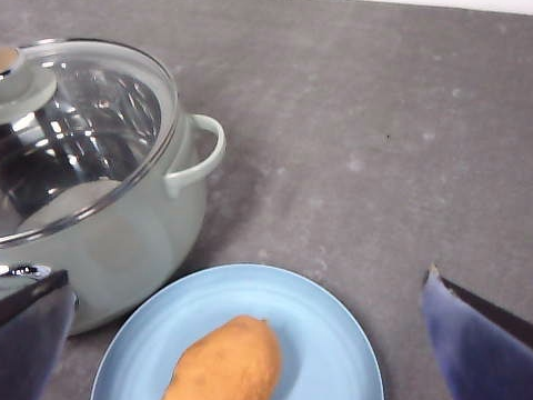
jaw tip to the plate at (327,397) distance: 0.26 m
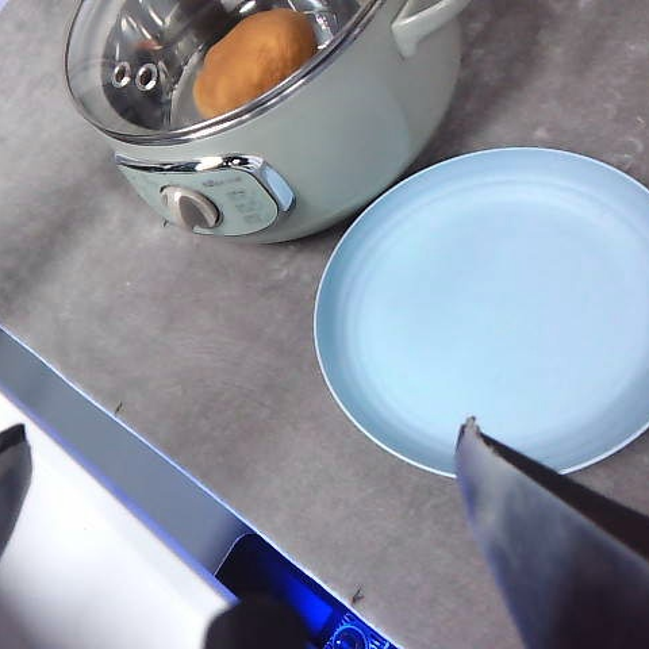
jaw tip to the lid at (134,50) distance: 0.39 m
